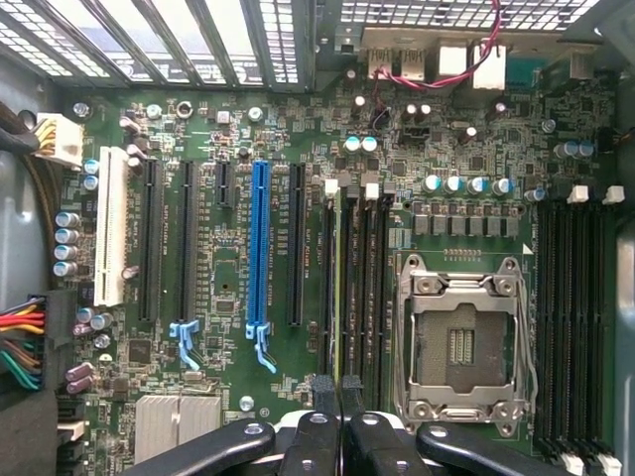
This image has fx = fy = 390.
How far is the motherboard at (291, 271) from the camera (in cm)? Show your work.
Actual size ≈ 32.1 cm
Edge pixels: (59, 282), (611, 257)
Size in pixels = √((611 - 59)² + (282 - 257)²) = 553 px
Distance = focal length × actual size / size in pixels = 390 × 32.1 / 553 = 22.6 cm
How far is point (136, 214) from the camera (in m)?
0.224
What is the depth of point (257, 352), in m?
0.210
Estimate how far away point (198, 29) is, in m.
0.165
